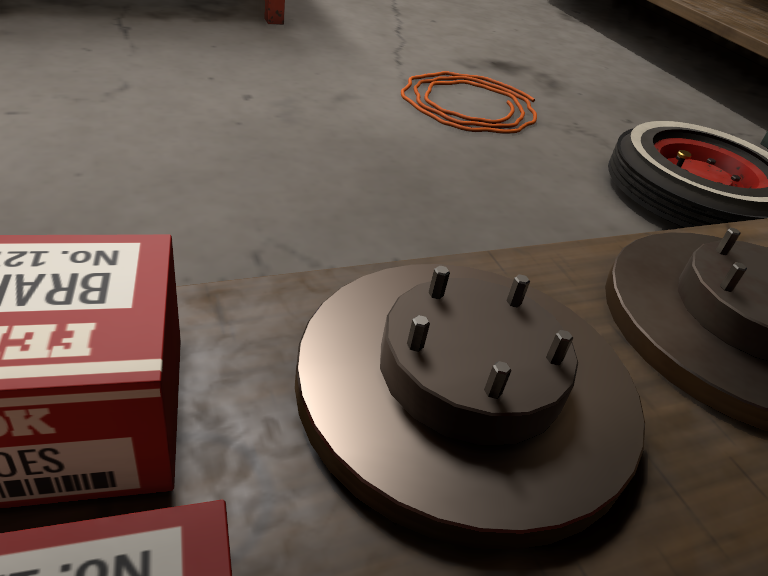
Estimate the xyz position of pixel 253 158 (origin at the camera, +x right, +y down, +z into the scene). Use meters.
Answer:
(-0.232, -0.230, 1.109)

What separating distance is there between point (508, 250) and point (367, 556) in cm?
36.1

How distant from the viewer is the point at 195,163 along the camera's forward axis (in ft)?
3.501

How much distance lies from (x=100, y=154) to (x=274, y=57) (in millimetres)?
599

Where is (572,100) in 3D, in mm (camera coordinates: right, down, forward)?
(473, -471, 1565)

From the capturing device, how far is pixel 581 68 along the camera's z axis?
5.820 ft

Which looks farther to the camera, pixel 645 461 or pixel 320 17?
pixel 320 17

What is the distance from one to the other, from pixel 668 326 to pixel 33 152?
984 mm

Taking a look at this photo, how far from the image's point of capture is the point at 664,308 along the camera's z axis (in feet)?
1.839

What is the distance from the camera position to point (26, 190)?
0.936 m

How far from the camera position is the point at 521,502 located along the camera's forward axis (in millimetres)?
383

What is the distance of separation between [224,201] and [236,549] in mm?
715

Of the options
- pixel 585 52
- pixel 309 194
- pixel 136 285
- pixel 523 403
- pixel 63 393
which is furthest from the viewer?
pixel 585 52

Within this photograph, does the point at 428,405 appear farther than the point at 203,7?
No

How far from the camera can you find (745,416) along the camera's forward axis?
48.9 centimetres

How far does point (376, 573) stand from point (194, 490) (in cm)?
12.1

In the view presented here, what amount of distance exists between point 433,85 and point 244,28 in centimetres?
53.5

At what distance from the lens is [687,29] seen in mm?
2313

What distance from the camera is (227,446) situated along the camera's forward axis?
0.409 m

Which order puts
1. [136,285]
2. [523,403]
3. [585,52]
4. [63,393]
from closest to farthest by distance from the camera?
[63,393] → [136,285] → [523,403] → [585,52]

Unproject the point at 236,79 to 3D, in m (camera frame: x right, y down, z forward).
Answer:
(-0.323, -0.457, 1.365)

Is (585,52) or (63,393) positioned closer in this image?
(63,393)

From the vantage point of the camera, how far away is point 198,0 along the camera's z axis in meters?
1.748
